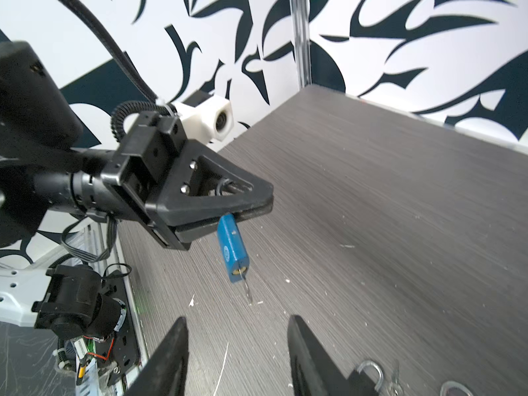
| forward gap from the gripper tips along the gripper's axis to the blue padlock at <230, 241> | 6.0 cm |
